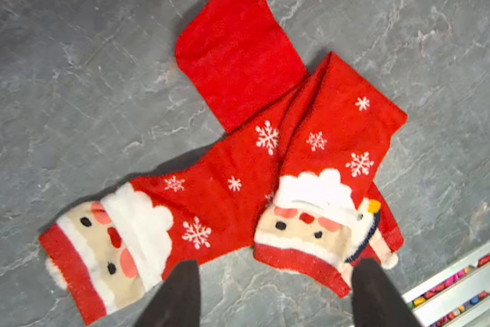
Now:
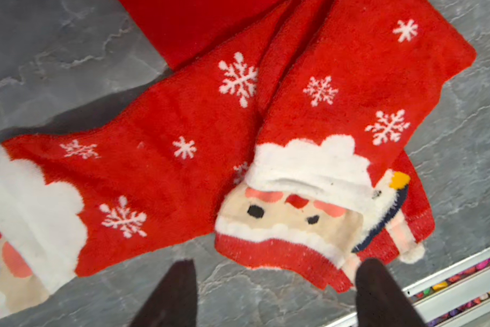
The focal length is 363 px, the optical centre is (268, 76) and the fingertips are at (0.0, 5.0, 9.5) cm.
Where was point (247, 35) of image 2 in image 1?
[272, 110]
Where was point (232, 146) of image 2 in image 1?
[264, 181]
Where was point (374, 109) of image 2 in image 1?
[350, 152]
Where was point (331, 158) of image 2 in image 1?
[326, 186]
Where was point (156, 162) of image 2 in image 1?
[218, 192]
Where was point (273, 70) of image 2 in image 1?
[288, 130]
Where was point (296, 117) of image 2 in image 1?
[303, 158]
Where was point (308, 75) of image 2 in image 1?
[308, 131]
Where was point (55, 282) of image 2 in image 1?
[149, 282]
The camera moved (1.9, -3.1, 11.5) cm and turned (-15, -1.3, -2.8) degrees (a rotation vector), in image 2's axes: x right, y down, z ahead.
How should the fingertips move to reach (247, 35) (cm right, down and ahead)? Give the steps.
Same point in image 1: (272, 110)
Lens distortion: small
Without the rotation = (272, 110) rotated by (15, 1.3, 2.8) degrees = (281, 15)
Disparity in x = 281 - 247 = 34 px
Pixels from centre = 281 - 268 = 13 px
Depth = (focal length · move right - pixels from centre · move ahead) / disparity = (363 · 1.9 - 13 · 11.5) / 34 = (689.7 - 149.5) / 34 = 540.2 / 34 = 15.9 cm
Right of the camera = (x - centre x) · depth / focal length = (247 - 268) · 15.9 / 363 = -0.9 cm
Down from the camera = (y - centre y) · depth / focal length = (35 - 76) · 15.9 / 363 = -1.8 cm
From the fingertips = (right, down, depth) - fingertips = (-0.9, -1.8, 15.9) - (0.0, 5.0, 9.5) = (-0.9, -6.8, 6.4) cm
Would closing now pinch that exact spot? no
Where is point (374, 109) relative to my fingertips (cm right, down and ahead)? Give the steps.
Same point in image 1: (350, 152)
Lens distortion: small, but non-square pixels can throw off triangulation
Depth by eye ≈ 17.4 cm
Right of the camera = (x - centre x) · depth / focal length = (374 - 268) · 17.4 / 363 = 5.1 cm
Down from the camera = (y - centre y) · depth / focal length = (109 - 76) · 17.4 / 363 = 1.6 cm
From the fingertips = (right, down, depth) - fingertips = (5.1, 1.6, 17.4) - (0.0, 5.0, 9.5) = (5.1, -3.4, 7.9) cm
Would closing now pinch that exact spot? no
